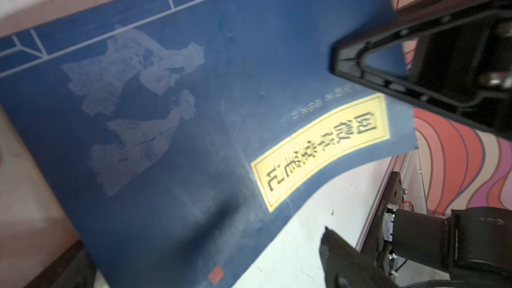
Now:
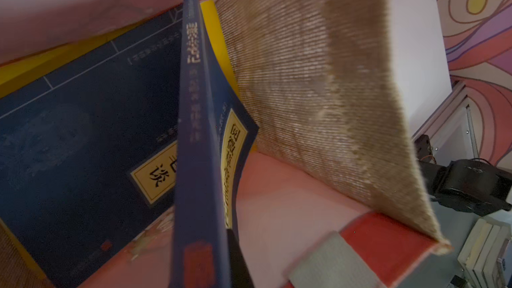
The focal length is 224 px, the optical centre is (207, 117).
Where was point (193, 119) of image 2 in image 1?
moved
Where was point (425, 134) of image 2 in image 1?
[396, 172]
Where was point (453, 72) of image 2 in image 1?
hidden
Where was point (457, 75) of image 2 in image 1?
hidden
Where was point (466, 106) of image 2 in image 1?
hidden
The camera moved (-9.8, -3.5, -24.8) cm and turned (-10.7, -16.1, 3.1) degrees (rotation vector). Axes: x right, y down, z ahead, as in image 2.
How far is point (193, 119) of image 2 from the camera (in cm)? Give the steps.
Match in image 1: it moved, so can't triangulate
Estimated depth ≈ 7.5 cm
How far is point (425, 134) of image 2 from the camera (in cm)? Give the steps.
Match in image 1: (396, 172)
Lens distortion: small
Corrected for the turn = (396, 172) rotated by (10.7, 16.1, -3.1) degrees = (535, 125)
Shift in x = 535 - 425 = 110 px
Pixels from centre = 535 - 207 = 328 px
Depth = (focal length * move right - pixels from centre * move ahead) / shift = (224 * (-9.8) - 328 * (-24.8)) / 110 = (-2195.2 - (-8134.4)) / 110 = 5939.2 / 110 = 54.0 cm
